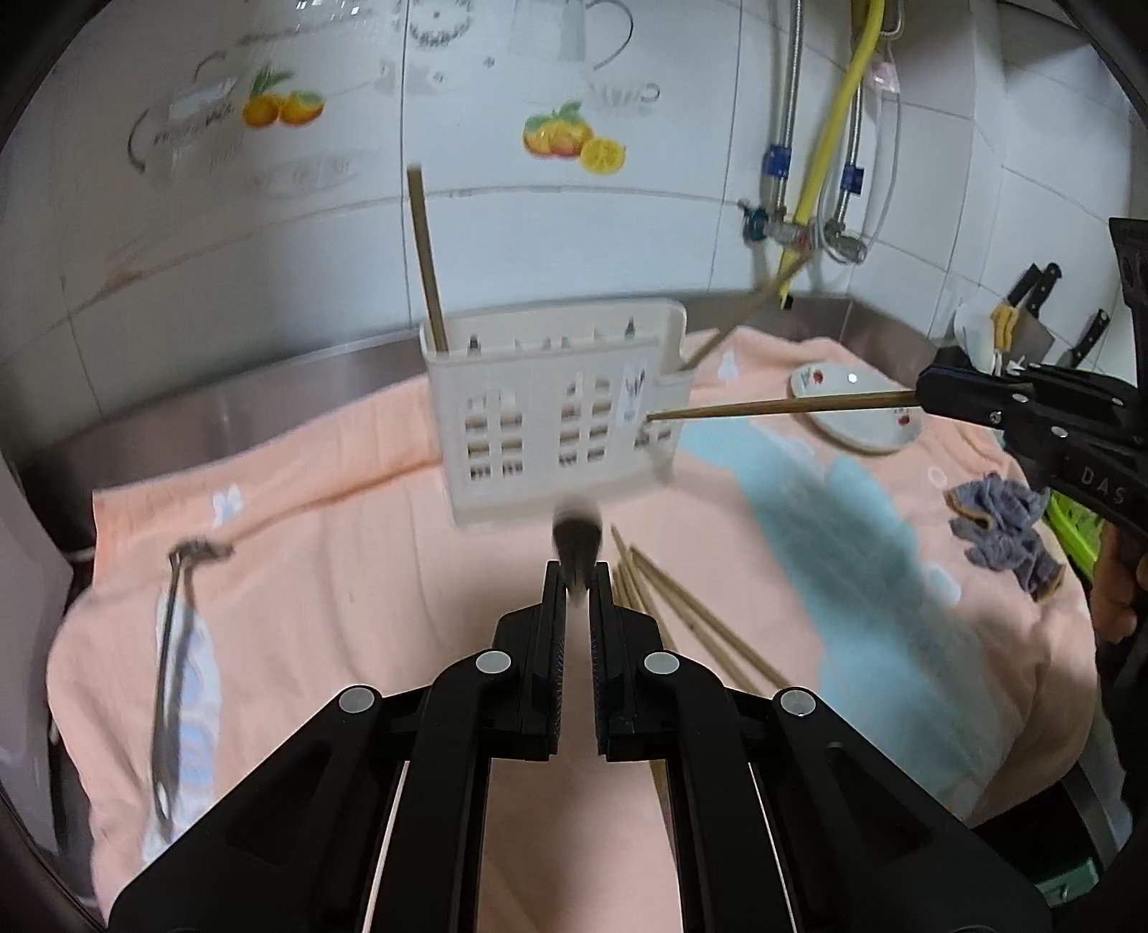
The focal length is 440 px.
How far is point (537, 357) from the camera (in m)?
0.25
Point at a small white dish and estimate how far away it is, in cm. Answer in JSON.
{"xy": [882, 429], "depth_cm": 45.8}
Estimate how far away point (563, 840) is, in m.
0.16
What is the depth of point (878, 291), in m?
0.54
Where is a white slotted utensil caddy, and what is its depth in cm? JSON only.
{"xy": [544, 393], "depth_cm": 27.0}
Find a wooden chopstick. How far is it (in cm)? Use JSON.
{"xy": [436, 309], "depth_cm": 21.7}
